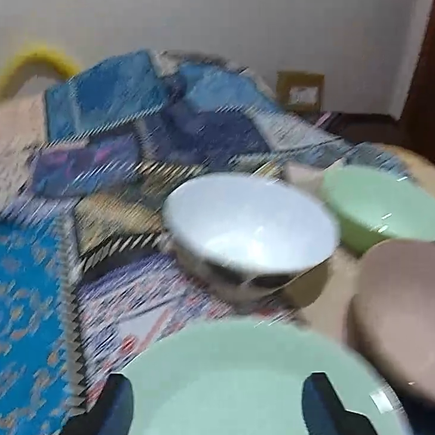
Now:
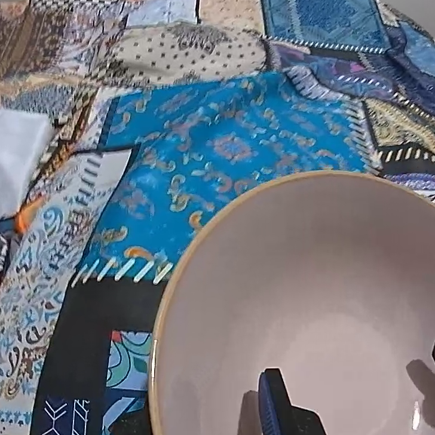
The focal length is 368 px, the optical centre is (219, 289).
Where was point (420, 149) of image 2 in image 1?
[122, 237]
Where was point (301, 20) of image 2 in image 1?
[81, 109]
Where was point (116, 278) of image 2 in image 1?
out of view
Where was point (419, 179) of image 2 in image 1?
[116, 276]
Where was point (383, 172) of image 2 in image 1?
[79, 285]
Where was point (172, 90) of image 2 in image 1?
out of view
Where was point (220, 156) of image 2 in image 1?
out of view
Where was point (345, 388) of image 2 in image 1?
out of view
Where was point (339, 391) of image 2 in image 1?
out of view
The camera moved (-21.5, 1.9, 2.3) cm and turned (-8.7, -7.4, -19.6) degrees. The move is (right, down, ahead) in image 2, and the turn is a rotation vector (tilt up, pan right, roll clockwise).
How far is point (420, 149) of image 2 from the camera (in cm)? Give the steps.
In image 1: (122, 237)
Lens distortion: too large to triangulate
Depth by eye: about 30.1 cm
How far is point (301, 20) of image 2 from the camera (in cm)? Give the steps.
In image 1: (81, 109)
Lens distortion: too large to triangulate
Depth by eye: about 59.0 cm
